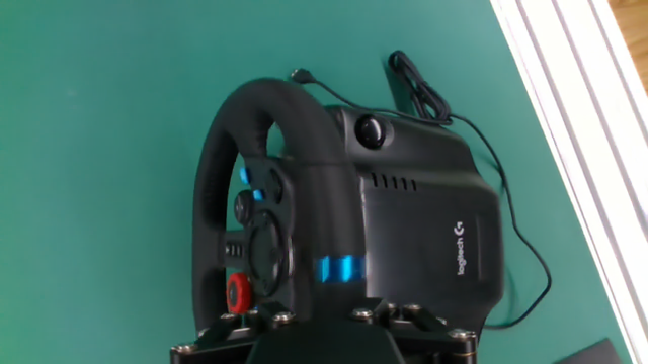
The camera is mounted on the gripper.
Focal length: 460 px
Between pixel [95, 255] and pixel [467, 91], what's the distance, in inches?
18.7 inches
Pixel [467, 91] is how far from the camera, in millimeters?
537 millimeters
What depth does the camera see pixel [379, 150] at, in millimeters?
408 millimeters
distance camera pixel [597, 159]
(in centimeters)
53.3 centimeters
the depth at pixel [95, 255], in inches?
21.1 inches
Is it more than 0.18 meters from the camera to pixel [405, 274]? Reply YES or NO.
YES
